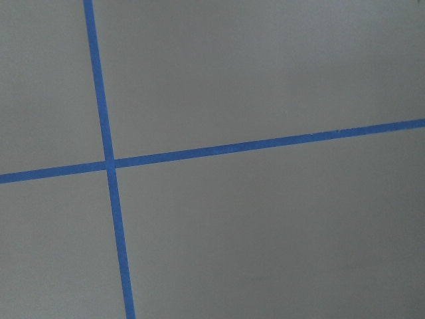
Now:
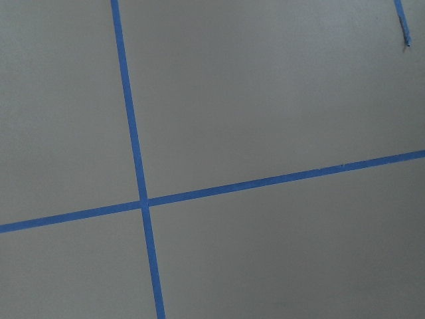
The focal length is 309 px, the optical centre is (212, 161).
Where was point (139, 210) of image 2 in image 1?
[104, 171]
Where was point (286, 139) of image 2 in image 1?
[276, 98]
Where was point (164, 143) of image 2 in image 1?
[134, 95]
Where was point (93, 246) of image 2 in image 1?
[51, 210]
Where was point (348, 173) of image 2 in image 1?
[343, 140]
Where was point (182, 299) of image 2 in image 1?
[151, 271]
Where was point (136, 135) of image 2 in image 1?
[102, 85]
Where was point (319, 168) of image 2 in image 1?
[311, 133]
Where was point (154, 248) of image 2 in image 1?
[120, 215]
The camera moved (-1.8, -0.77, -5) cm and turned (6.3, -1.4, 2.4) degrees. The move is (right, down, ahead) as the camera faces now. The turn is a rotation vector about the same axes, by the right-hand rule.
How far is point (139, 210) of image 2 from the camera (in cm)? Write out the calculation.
Same point in image 1: (104, 171)
Lens distortion: small
With the camera's turn undone = (104, 171) rotated by (-6.3, 1.4, -2.4) degrees = (113, 209)
Shift in x = 113 - 139 = -26 px
Pixels from centre = 113 - 212 = -99 px
Depth = (focal length × move right - pixels from centre × move ahead) / shift = (309 × (-1.8) - (-99) × (-5)) / (-26) = (-556.2 - 495) / (-26) = -1051.2 / (-26) = 40.4 cm
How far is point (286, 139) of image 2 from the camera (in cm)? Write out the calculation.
Same point in image 1: (276, 98)
Lens distortion: small
With the camera's turn undone = (276, 98) rotated by (-6.3, 1.4, -2.4) degrees = (281, 130)
Shift in y = 130 - 139 = -9 px, too small to triangulate
Depth by eye ≈ 41.6 cm
